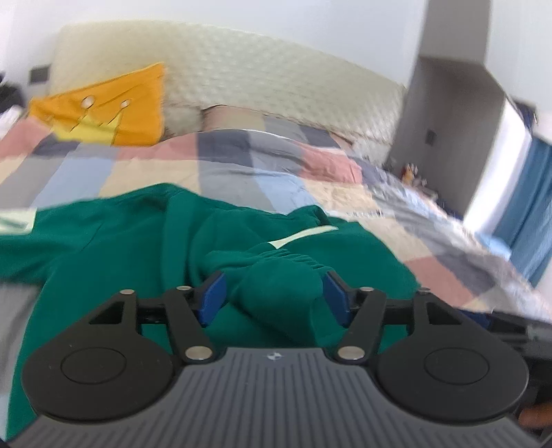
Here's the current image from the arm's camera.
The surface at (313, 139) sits 103 centimeters from the camera.
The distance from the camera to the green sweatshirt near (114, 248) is 31 centimeters.
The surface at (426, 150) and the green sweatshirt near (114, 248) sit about 174 centimeters from each other.
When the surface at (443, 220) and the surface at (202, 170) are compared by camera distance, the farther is the surface at (443, 220).
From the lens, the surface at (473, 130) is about 115 centimeters away.
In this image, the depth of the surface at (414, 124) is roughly 135 centimeters.
